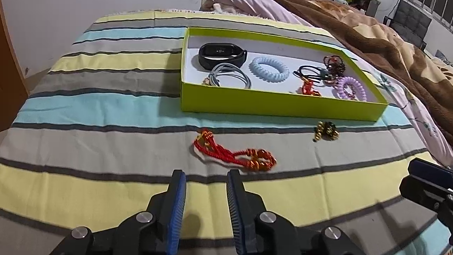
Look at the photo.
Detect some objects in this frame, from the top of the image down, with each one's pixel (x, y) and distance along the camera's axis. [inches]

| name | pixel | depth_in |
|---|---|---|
| black smart band | [210, 54] | 11.7 |
| light blue coil hair tie | [255, 66] | 10.9 |
| black cord bracelet | [321, 74] | 11.7 |
| purple coil hair tie | [347, 87] | 12.0 |
| red beaded bracelet | [306, 89] | 9.5 |
| green shallow box | [264, 98] | 8.1 |
| red beaded bracelet | [260, 159] | 7.0 |

